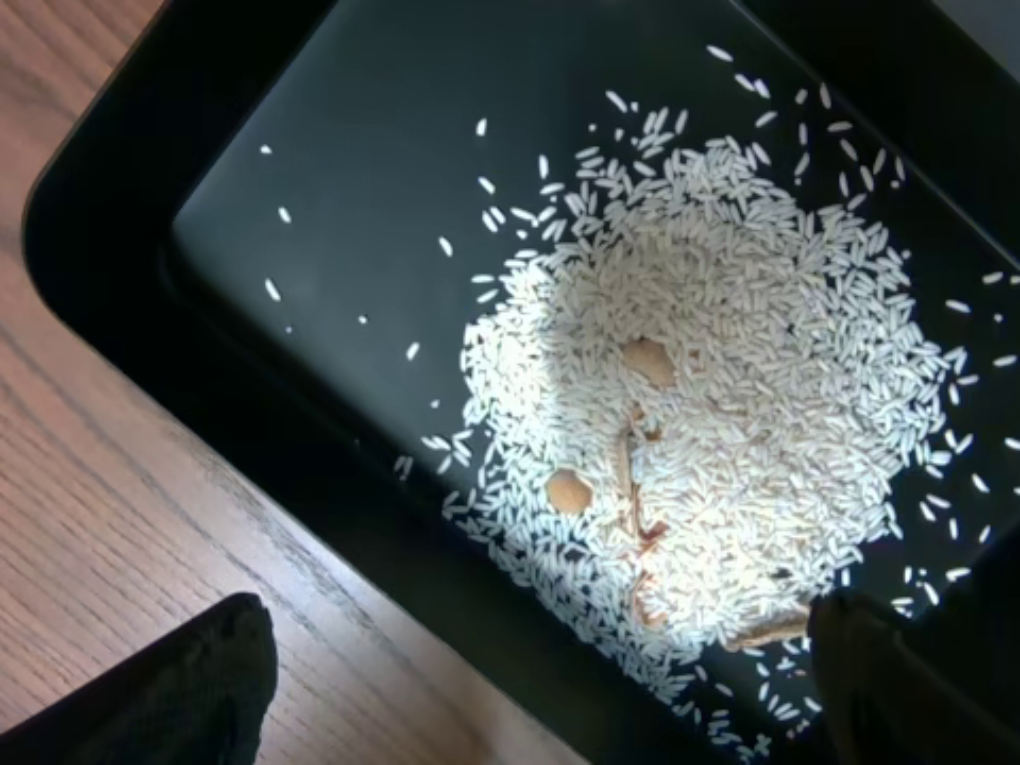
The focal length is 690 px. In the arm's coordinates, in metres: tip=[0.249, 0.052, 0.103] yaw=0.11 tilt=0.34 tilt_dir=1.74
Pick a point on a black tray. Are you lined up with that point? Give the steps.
Black tray: pixel (406, 71)
Going straight down, the gripper lands at: (541, 455)
Gap right in the picture ~ -0.039 m
Gap up in the picture ~ 0.110 m
Picture right, in the arm's axes = (cos(yaw), sin(yaw)) = (cos(0.11), sin(0.11)) = (0.994, 0.110)
Picture up, in the arm's axes = (-sin(yaw), cos(yaw)) = (-0.110, 0.994)
Move = gap right * picture right + gap up * picture up = -0.039 * (0.994, 0.110) + 0.110 * (-0.110, 0.994) = (-0.051, 0.105) m
New position = tip + move = (0.249, 0.052) + (-0.051, 0.105) = (0.198, 0.157) m
Distance to move = sqrt((-0.051)**2 + 0.105**2) = 0.117 m
Lined up (within 0.02 m)? 0.117 >= 0.02, so no
